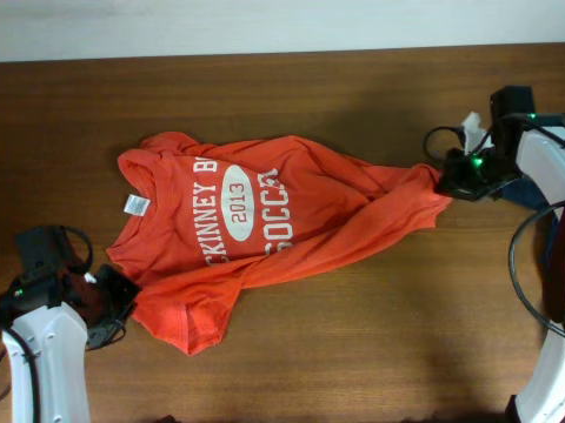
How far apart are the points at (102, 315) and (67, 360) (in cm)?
18.4
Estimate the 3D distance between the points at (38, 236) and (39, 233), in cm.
0.4
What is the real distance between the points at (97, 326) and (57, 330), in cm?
17.7
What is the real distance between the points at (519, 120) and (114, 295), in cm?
58.2
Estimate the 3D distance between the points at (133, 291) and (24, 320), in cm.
20.7
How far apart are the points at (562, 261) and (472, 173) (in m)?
0.32
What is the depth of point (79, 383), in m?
0.50
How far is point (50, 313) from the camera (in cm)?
52.7
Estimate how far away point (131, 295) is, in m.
0.73
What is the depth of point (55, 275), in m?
0.56
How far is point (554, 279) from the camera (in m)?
0.55
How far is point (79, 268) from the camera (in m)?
0.67
